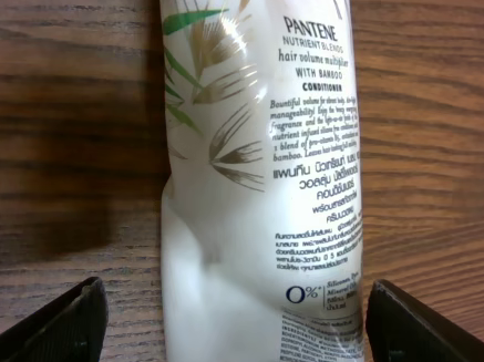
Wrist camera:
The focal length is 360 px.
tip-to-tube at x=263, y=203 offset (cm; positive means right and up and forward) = [1, 3, 0]
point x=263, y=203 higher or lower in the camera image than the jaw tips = higher
